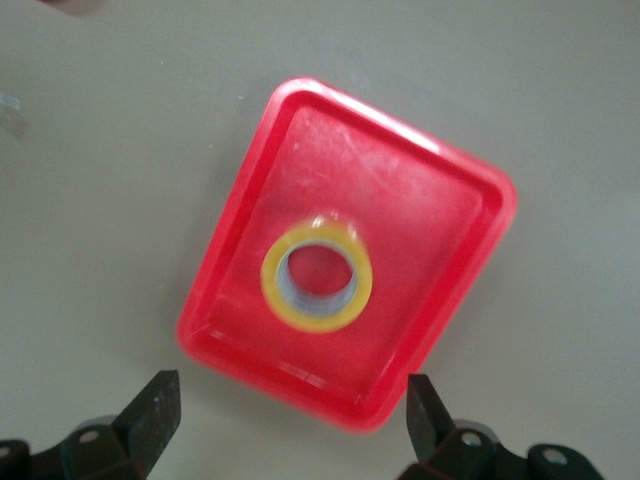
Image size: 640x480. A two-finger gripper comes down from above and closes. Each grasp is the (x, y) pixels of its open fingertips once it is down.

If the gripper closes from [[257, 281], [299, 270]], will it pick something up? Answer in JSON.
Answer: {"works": true}

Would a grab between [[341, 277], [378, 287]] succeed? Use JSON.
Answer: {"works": true}

